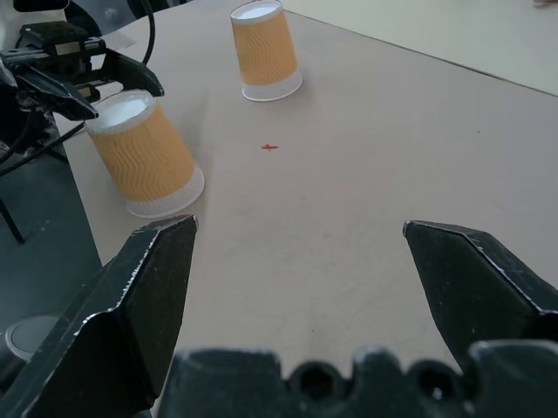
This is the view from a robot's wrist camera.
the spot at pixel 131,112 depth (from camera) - 24.8 cm.
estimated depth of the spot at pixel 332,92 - 37.9 cm.
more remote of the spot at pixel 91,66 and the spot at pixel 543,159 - The spot at pixel 91,66.
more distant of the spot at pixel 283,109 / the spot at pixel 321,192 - The spot at pixel 283,109.
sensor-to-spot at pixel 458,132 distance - 29.5 cm.
